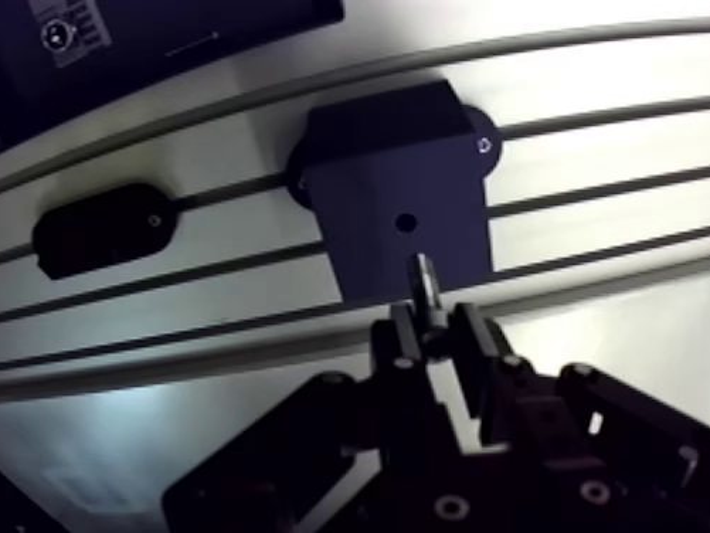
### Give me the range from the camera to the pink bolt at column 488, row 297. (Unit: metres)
There isn't a pink bolt in this view.

### checking depth order, the block at column 377, row 158 or the point at column 209, row 155 nearer the camera?
the block at column 377, row 158

### Find a bolt and give the pixel.
column 423, row 282

### Please identify which of the point at column 156, row 61 and the point at column 99, row 294 is nearest the camera.
the point at column 156, row 61

### Identify whichever of the point at column 108, row 400 and the point at column 138, row 47 lies farther from the camera.
the point at column 108, row 400

